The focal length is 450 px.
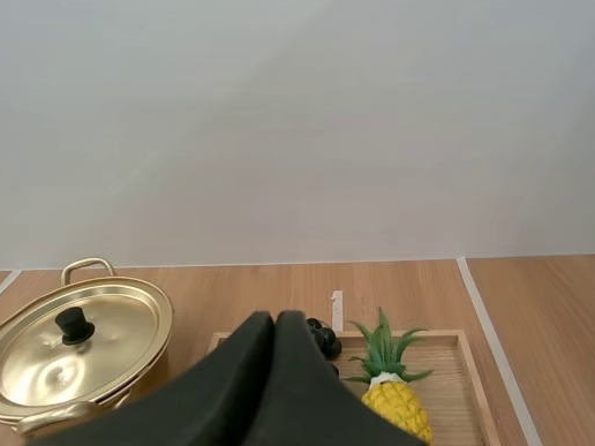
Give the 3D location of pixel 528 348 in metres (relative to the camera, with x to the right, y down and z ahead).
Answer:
(0.239, 0.130, 0.448)

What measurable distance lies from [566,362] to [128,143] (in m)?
0.532

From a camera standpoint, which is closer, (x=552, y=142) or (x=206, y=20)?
(x=206, y=20)

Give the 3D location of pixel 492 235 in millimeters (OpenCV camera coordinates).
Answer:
(254, 17, 565)

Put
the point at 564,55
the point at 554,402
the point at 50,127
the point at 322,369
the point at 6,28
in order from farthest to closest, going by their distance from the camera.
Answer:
the point at 50,127, the point at 6,28, the point at 564,55, the point at 554,402, the point at 322,369

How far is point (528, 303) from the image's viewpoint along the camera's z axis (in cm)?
50.2

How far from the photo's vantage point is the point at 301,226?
58.2 cm

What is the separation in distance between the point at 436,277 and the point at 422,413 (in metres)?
0.247

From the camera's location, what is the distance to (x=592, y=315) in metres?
0.475

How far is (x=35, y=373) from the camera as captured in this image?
0.395 meters

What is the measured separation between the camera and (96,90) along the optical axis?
0.502 metres

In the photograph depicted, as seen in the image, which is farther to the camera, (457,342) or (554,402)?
(457,342)

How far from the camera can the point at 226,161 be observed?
1.768ft

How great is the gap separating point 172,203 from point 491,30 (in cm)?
41.9

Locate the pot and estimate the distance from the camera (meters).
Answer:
(65, 349), 0.409 meters

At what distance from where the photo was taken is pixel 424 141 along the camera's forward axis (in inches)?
19.82

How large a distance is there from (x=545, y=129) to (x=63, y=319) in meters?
0.528

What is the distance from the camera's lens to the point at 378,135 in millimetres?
504
